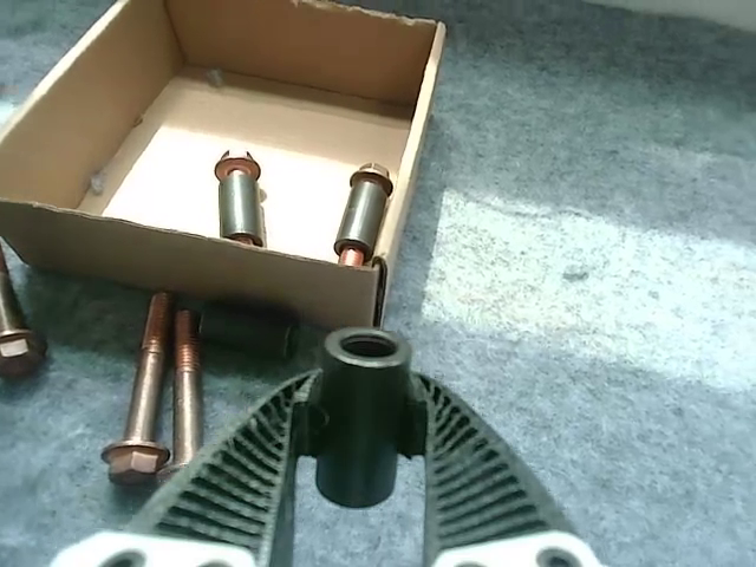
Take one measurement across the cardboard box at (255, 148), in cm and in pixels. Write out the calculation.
Actual span ≈ 15.4 cm
Edge pixels: (27, 101), (414, 181)
Apparent span = sqrt((414 - 27)^2 + (181 - 101)^2) = 395 px
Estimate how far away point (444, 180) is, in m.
0.274
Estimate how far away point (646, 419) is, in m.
0.207
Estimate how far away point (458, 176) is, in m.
0.277
